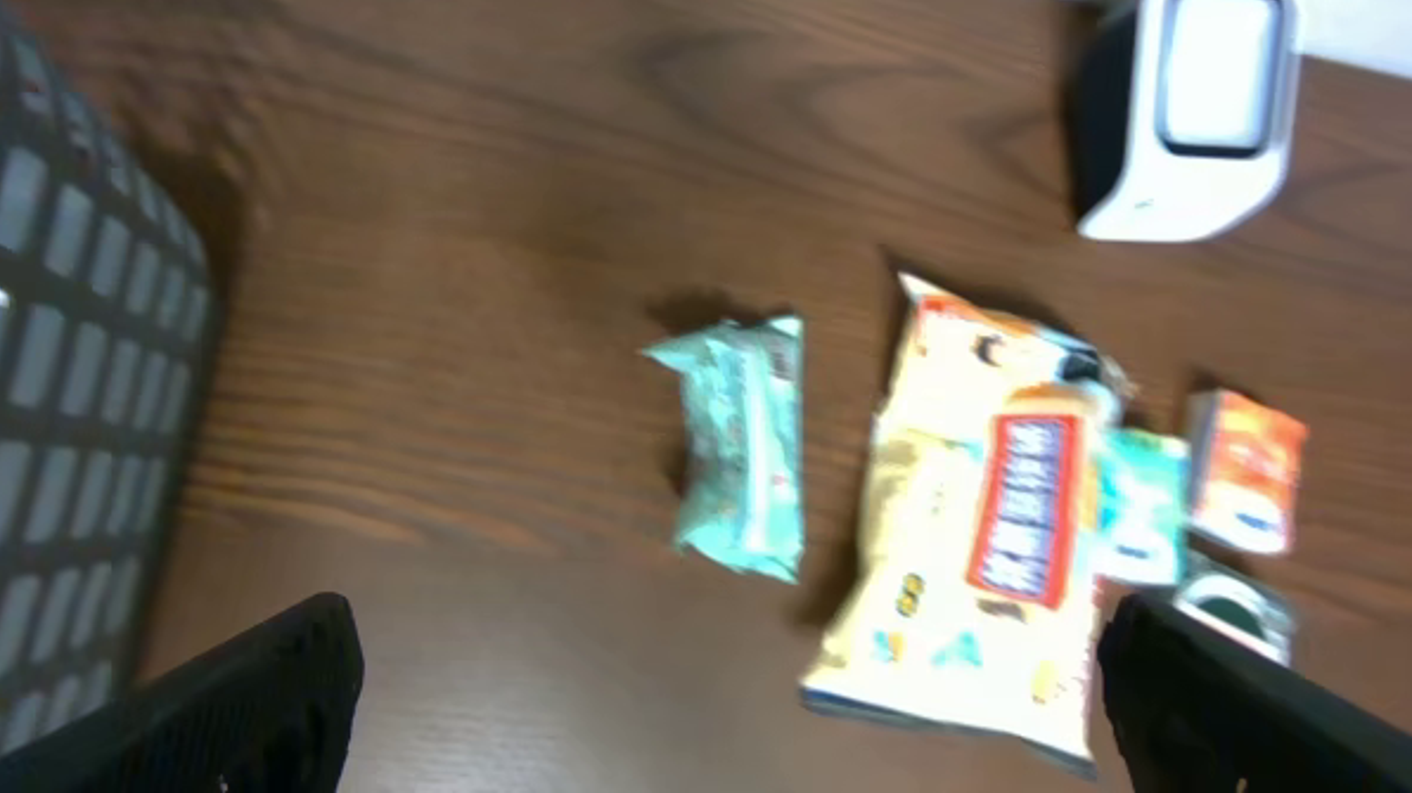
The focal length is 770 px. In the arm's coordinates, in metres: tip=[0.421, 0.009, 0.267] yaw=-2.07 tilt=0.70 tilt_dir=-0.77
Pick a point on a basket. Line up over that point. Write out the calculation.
Basket: pixel (58, 415)
Going straight down, the gripper lands at: (588, 562)
Offset right in the image ≈ -0.156 m
Offset up in the image ≈ 0.044 m
Image right, in the arm's axes = (cos(yaw), sin(yaw)) = (cos(-2.07), sin(-2.07)) = (-0.479, -0.878)
Image up, in the arm's axes = (-sin(yaw), cos(yaw)) = (0.878, -0.479)
Move = offset right · image right + offset up · image up = -0.156 · (-0.479, -0.878) + 0.044 · (0.878, -0.479) = (0.113, 0.116) m
New position = tip + move = (0.421, 0.009) + (0.113, 0.116) = (0.534, 0.125) m
Length of the move = √(0.113² + 0.116²) = 0.162 m
Lined up already (within 0.02 m)? 0.162 ≥ 0.02, so no
